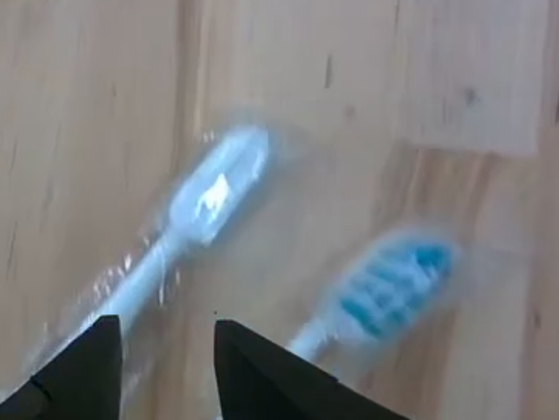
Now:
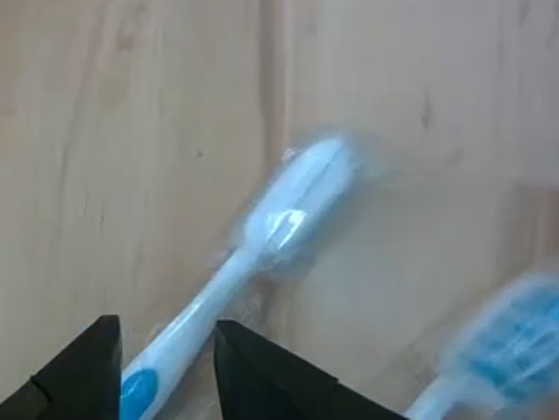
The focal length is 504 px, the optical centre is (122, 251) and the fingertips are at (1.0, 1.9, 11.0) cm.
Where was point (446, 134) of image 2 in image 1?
[344, 97]
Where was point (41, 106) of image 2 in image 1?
out of view
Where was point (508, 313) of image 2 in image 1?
[376, 261]
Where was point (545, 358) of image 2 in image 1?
[403, 298]
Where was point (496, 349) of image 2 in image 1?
[363, 292]
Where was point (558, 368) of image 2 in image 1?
[412, 306]
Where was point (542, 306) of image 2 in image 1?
[404, 254]
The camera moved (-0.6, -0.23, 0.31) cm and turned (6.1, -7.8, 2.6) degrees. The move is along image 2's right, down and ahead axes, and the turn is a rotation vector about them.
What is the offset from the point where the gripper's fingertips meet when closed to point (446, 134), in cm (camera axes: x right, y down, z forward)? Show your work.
Same point in image 1: (344, 97)
Lens distortion: small, but the shift is too small to rely on once the turn is undone
Estimated depth ≈ 12.9 cm
Right of the camera = (x − centre x) × depth ÷ focal length = (446 − 122) × 12.9 ÷ 504 = 8.3 cm
Down from the camera = (y − centre y) × depth ÷ focal length = (134 − 251) × 12.9 ÷ 504 = -3.0 cm
Offset = (right, down, depth) − fingertips = (8.3, -3.0, 12.9) − (1.0, 1.9, 11.0) = (7.3, -4.9, 1.9) cm
Between the fingers? no
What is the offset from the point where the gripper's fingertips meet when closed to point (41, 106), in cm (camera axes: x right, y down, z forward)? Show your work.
Same point in image 1: out of view, so can't triangulate
Estimated depth ≈ 15.0 cm
Right of the camera = (x − centre x) × depth ÷ focal length = (41 − 122) × 15.0 ÷ 504 = -2.4 cm
Down from the camera = (y − centre y) × depth ÷ focal length = (106 − 251) × 15.0 ÷ 504 = -4.3 cm
Offset = (right, down, depth) − fingertips = (-2.4, -4.3, 15.0) − (1.0, 1.9, 11.0) = (-3.4, -6.2, 4.0) cm
Between the fingers? no
